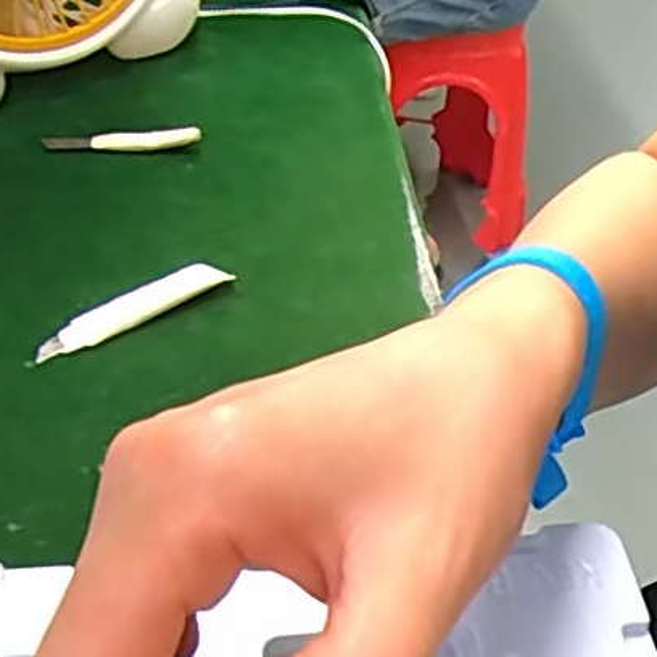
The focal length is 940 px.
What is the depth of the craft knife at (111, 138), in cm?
52.4
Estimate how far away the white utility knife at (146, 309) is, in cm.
41.9
